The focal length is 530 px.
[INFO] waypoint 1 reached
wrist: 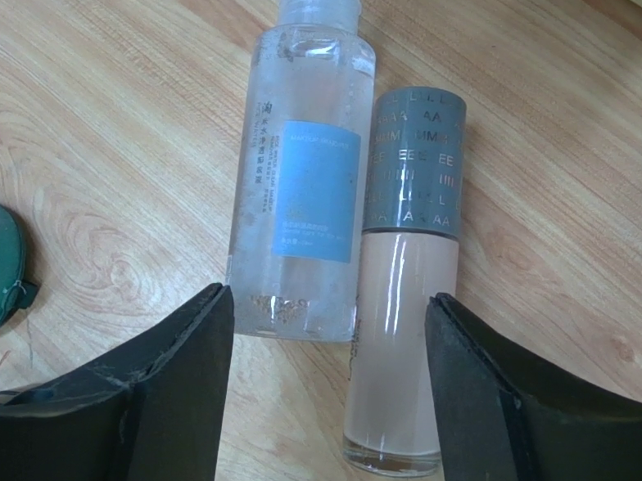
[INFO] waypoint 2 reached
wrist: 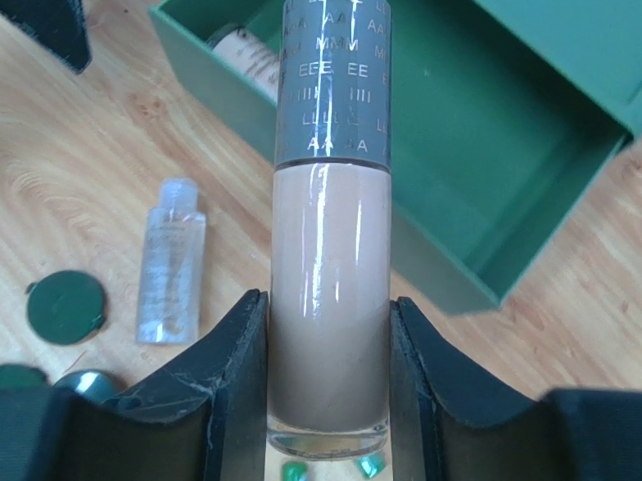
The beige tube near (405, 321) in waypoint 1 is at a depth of 15 cm.
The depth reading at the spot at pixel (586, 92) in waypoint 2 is 21 cm.
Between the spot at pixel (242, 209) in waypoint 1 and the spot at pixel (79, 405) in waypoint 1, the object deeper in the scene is the spot at pixel (242, 209) in waypoint 1.
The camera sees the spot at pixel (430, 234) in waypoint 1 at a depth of 16 cm.
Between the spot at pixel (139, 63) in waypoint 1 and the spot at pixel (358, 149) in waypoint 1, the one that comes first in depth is the spot at pixel (358, 149) in waypoint 1.
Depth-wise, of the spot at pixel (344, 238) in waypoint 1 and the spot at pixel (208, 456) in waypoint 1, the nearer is the spot at pixel (208, 456) in waypoint 1.
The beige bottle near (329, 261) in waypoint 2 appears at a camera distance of 13 cm.
